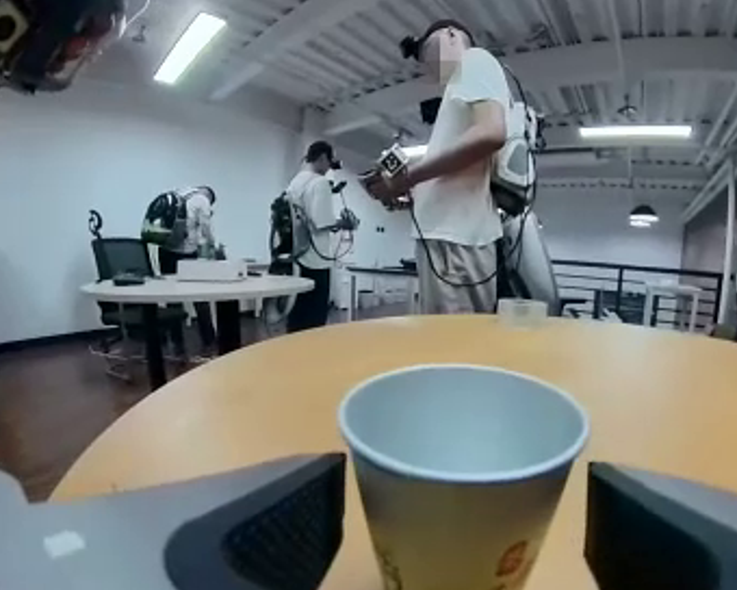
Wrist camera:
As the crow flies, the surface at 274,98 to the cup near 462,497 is four hundred seventy-eight centimetres.
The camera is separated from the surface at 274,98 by three hundred ninety-three centimetres.
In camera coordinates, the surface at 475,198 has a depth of one hundred centimetres.
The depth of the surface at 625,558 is five centimetres.
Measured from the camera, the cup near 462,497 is seven centimetres away.
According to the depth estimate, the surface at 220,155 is three hundred seventy-three centimetres from the camera.
